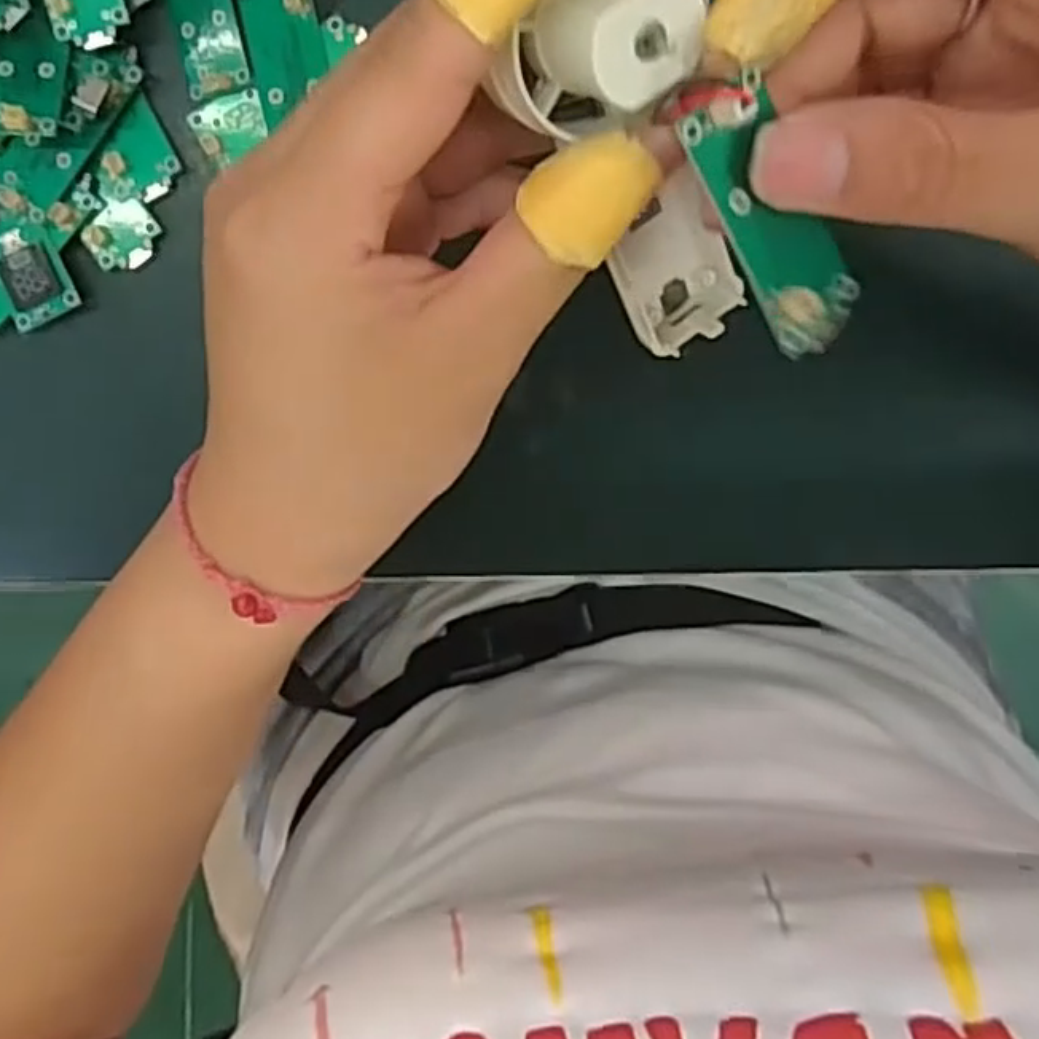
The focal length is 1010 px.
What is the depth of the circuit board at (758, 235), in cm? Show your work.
Endpoints: (702, 82), (828, 350)
Real size ≈ 5.0 cm
Size in pixels = √((828 - 702)² + (350 - 82)²) = 296 px
Depth = focal length × real size / size in pixels = 1010 × 5.0 / 296 = 17.1 cm
